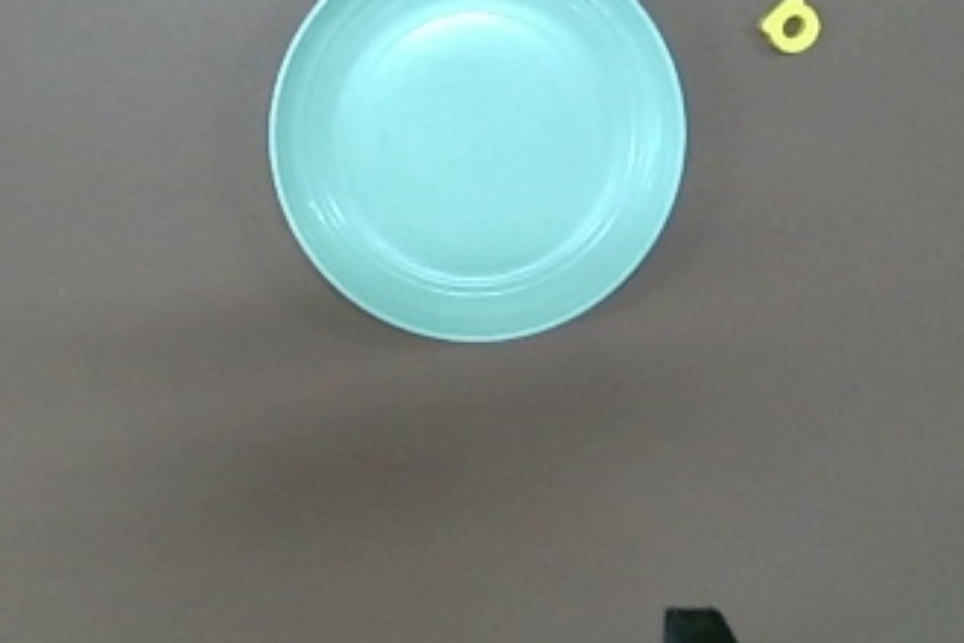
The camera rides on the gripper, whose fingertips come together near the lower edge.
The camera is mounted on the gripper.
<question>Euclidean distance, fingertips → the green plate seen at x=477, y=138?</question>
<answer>40.6 cm</answer>
